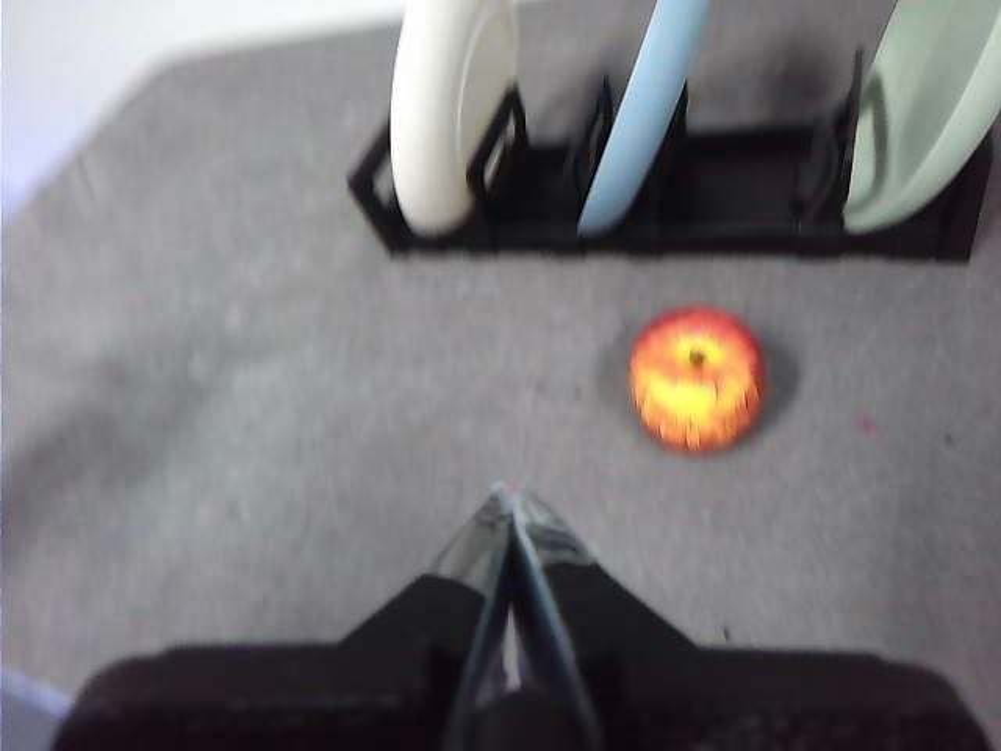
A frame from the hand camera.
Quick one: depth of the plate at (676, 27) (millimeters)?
339 millimeters.
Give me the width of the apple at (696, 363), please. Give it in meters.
0.064 meters.
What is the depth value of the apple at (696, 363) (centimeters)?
35.0 centimeters.
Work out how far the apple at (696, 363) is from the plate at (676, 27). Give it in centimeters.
16.2 centimeters.
